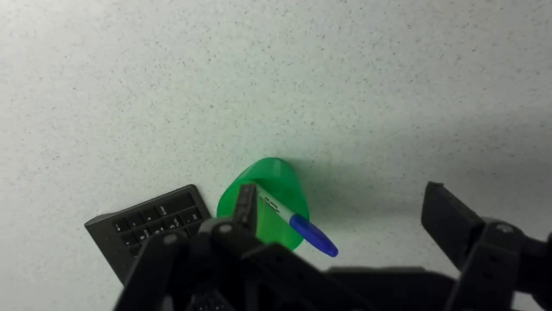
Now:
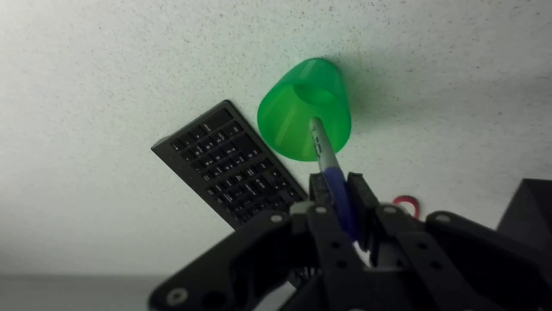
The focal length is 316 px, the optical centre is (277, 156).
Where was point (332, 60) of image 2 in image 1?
[305, 165]
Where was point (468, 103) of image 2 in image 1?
[413, 222]
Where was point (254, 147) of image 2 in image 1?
hidden
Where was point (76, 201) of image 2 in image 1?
out of view
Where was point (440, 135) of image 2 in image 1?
[388, 249]
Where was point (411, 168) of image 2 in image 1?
hidden
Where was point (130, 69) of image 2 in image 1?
[92, 136]
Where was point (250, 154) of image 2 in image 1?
hidden
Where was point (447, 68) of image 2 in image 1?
[399, 190]
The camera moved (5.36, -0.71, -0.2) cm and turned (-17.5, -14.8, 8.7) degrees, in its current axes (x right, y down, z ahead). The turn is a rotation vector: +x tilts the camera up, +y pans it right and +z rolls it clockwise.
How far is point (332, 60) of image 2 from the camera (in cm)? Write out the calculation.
Match in image 1: (305, 165)
Lens distortion: small
Without the rotation = (305, 165) rotated by (17.5, 14.8, -8.7) degrees = (388, 52)
Shift in x = 388 - 332 = 56 px
Pixels from centre = 388 - 277 = 111 px
Depth = (focal length · move right - pixels from centre · move ahead) / shift = (316 · 5.36 - 111 · (-0.2)) / 56 = (1693.76 - (-22.2)) / 56 = 1715.96 / 56 = 30.6 cm
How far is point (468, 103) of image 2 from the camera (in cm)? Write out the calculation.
Match in image 1: (413, 222)
Lens distortion: small
Without the rotation = (413, 222) rotated by (17.5, 14.8, -8.7) degrees = (526, 95)
Shift in x = 526 - 468 = 58 px
Pixels from centre = 526 - 277 = 249 px
Depth = (focal length · move right - pixels from centre · move ahead) / shift = (316 · 5.36 - 249 · (-0.2)) / 58 = (1693.76 - (-49.8)) / 58 = 1743.56 / 58 = 30.1 cm
